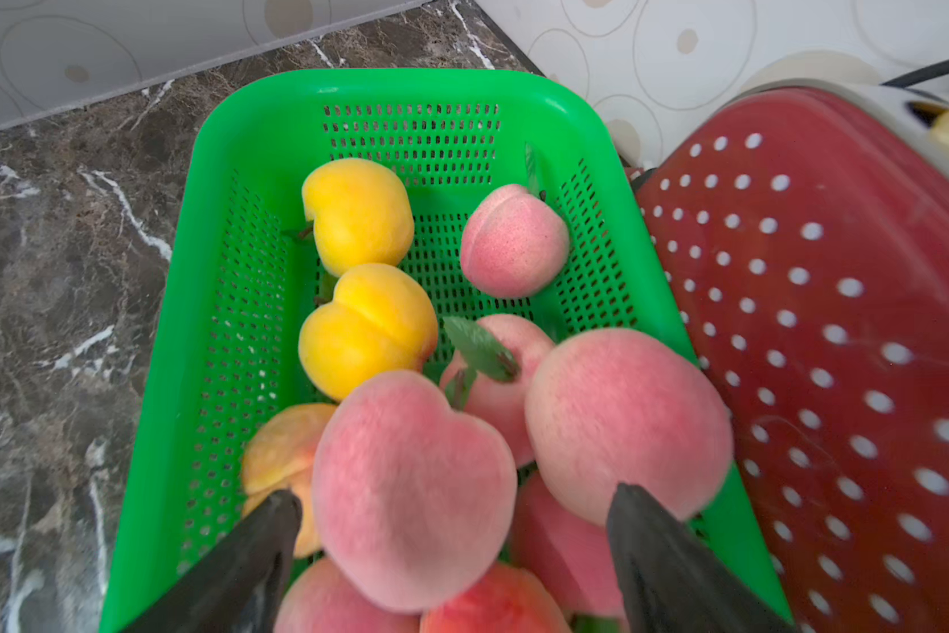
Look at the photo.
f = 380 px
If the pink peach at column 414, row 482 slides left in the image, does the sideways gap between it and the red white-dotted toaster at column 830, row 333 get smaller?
No.

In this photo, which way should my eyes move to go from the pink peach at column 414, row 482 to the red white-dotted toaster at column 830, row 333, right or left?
Right.

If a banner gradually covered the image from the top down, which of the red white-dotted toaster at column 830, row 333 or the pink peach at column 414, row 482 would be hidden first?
The red white-dotted toaster.

